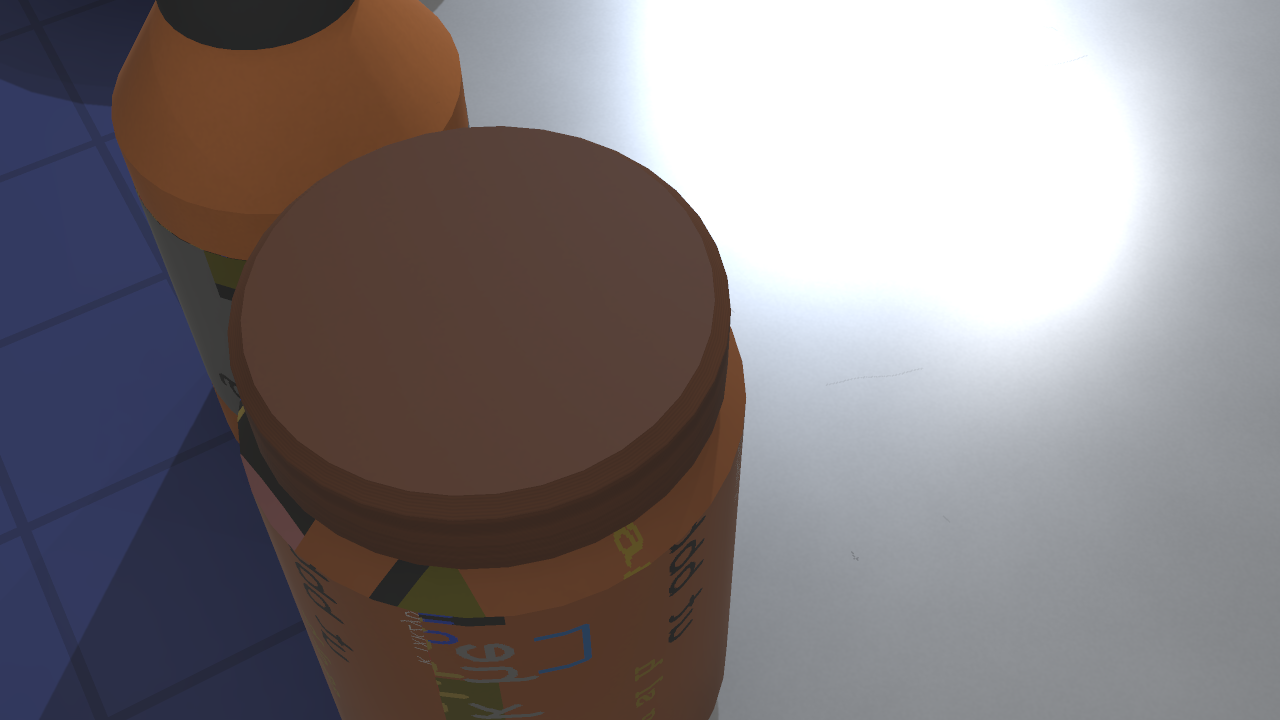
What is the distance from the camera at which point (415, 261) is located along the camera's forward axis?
19.2cm

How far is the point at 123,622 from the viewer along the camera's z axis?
273 millimetres

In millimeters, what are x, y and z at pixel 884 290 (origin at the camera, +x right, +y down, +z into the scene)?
(49, -14, 316)

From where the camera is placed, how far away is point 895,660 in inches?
10.53

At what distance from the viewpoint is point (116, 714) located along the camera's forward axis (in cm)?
26.2

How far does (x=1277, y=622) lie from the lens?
0.271m

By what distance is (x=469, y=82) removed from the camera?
0.354 meters

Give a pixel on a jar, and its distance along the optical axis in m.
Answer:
[497,430], 0.177 m

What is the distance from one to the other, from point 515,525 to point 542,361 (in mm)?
20

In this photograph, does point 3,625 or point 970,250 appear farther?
point 970,250

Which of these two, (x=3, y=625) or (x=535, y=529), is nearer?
(x=535, y=529)

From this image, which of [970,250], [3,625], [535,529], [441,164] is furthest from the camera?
[970,250]

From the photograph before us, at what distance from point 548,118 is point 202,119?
5.17 inches

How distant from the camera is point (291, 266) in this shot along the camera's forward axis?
192 mm

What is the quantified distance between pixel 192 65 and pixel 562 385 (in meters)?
0.081

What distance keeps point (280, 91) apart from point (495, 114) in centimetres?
12.9

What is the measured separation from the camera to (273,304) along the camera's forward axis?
18.9cm

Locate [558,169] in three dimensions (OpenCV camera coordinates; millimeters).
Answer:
(-11, -25, 201)
